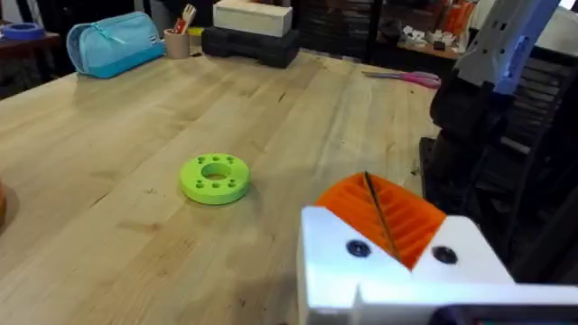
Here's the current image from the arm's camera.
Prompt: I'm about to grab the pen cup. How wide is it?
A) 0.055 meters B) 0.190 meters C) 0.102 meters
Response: A

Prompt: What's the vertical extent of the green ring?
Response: 0.020 meters

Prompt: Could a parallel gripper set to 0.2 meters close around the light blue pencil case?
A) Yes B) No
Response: A

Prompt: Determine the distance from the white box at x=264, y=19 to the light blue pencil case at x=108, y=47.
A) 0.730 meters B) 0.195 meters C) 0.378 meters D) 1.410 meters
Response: C

